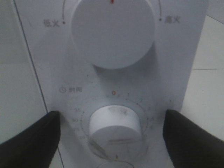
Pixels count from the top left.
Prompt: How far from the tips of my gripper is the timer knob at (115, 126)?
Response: 8 mm

